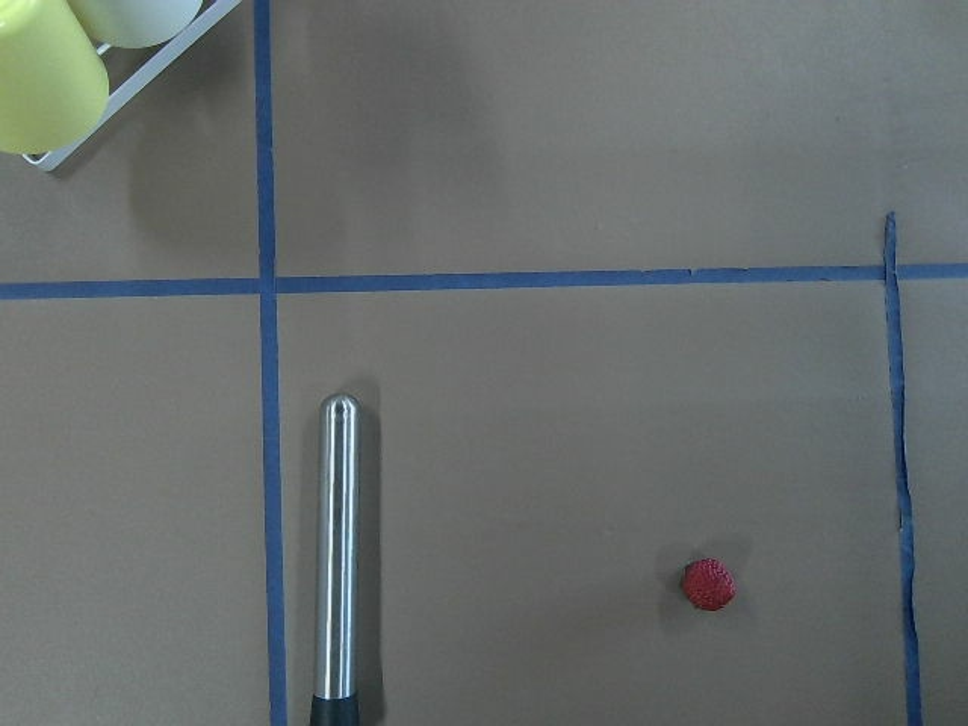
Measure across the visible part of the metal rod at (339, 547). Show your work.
True size ≈ 2.2 cm
Endpoints: (318, 547), (355, 547)
Size in pixels = 355 − 318 = 37 px
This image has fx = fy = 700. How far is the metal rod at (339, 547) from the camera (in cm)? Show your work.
Distance from the camera = focal length × true size ÷ size in pixels = 700 × 2.2 ÷ 37 = 41.6 cm
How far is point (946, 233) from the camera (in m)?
0.465
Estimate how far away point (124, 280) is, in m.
0.421
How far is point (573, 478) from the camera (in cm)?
43.8
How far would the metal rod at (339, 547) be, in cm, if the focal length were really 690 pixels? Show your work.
Distance from the camera = focal length × true size ÷ size in pixels = 690 × 2.2 ÷ 37 = 41.0 cm
